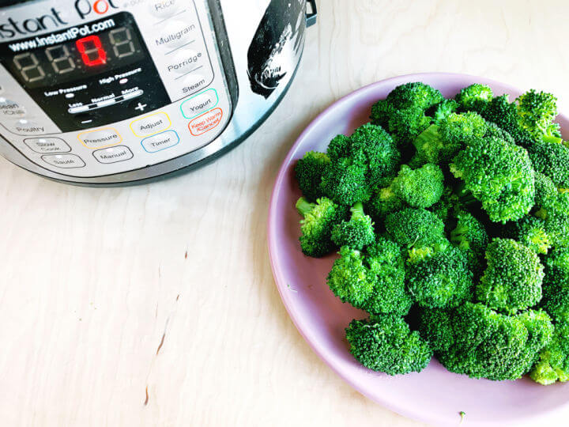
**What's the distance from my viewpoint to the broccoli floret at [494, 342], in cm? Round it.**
35

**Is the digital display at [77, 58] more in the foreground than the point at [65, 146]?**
Yep

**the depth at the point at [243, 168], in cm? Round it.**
45

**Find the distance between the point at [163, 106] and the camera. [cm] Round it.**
34

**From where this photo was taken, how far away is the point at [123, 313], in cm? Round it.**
41

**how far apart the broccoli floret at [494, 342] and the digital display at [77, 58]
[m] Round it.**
0.27

